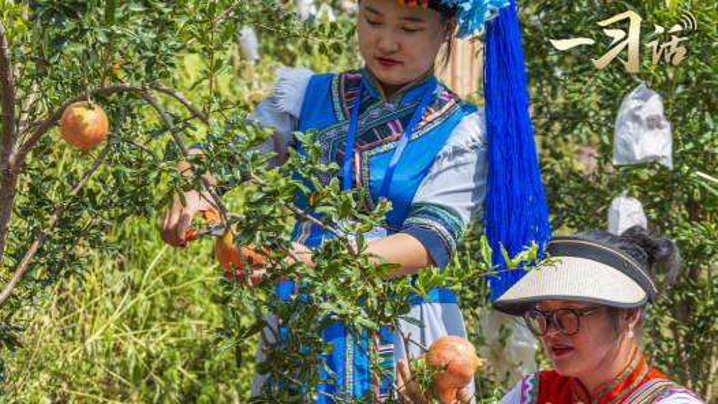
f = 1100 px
Question: Which is greater in size, the white hanging bag at 642,130 or the eyeglasses?
Answer: the white hanging bag

Question: Nearer to camera: the eyeglasses, or the white hanging bag at 642,130?
Answer: the eyeglasses

Question: narrower than 0.88 feet, the white hanging bag at 642,130?
Answer: yes

